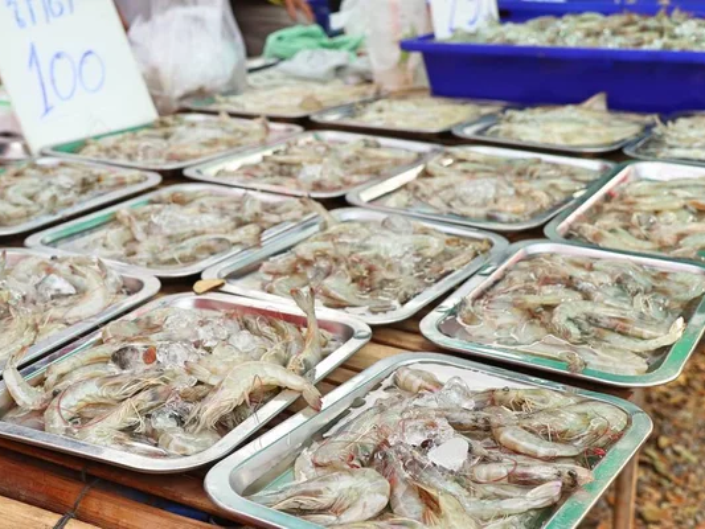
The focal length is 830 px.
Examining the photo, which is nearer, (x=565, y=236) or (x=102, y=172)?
(x=565, y=236)

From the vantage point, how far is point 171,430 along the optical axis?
1533mm

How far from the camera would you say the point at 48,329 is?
1941 millimetres

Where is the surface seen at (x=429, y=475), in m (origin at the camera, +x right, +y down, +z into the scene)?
(0.13, 0.35, 1.36)

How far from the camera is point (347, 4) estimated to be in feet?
17.9

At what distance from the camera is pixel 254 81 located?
4.59 metres

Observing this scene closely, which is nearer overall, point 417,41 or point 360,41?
point 417,41

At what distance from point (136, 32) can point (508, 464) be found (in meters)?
3.35

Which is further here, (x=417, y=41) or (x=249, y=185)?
(x=417, y=41)

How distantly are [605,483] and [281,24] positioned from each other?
5.50 m

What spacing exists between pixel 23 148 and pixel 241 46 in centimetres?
130

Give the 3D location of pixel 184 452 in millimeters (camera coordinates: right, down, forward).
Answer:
(-298, 335, 1470)

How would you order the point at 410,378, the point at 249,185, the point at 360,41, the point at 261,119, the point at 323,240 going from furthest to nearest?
1. the point at 360,41
2. the point at 261,119
3. the point at 249,185
4. the point at 323,240
5. the point at 410,378

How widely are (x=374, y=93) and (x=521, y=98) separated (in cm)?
77

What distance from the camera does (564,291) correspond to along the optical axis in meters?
1.99

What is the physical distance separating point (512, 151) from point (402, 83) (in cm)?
135

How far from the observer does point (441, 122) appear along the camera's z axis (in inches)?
140

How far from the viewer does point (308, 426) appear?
153 centimetres

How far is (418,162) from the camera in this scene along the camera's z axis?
310 centimetres

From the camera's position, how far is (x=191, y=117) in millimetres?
3875

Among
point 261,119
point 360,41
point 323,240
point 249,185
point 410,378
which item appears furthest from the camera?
point 360,41

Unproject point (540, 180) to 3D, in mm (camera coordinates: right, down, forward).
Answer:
(641, -287, 2823)

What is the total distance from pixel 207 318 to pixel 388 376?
0.46 metres
